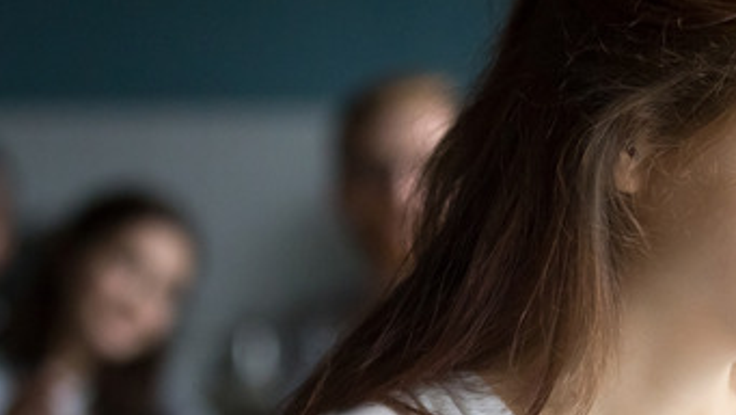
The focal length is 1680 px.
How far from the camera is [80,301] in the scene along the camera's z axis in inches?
122

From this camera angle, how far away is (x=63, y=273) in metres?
3.14

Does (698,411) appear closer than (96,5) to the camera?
Yes

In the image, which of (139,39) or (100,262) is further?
(139,39)

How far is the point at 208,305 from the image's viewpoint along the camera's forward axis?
3.97 m

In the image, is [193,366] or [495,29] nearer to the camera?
[495,29]

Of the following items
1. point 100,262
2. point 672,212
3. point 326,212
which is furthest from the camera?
point 326,212

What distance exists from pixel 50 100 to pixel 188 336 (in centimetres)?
68

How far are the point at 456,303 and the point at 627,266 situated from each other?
3.9 inches

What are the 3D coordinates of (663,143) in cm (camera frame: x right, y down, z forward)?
(16, -3, 90)

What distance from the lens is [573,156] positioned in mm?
909

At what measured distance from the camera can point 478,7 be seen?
4.03 metres

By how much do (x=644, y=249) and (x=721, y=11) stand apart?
140 mm

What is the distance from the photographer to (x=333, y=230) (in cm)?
396

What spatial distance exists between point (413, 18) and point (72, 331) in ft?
4.25

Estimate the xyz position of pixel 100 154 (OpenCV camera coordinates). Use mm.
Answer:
(-642, -126, 4066)

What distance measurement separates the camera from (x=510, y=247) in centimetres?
94

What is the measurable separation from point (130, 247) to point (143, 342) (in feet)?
0.66

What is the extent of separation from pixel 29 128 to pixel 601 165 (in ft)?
10.9

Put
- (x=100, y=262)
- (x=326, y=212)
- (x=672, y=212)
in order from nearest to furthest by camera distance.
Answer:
1. (x=672, y=212)
2. (x=100, y=262)
3. (x=326, y=212)

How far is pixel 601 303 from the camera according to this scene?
919mm

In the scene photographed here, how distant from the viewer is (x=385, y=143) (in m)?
2.63

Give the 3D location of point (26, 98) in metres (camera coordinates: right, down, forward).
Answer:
(-0.83, -0.26, 4.14)
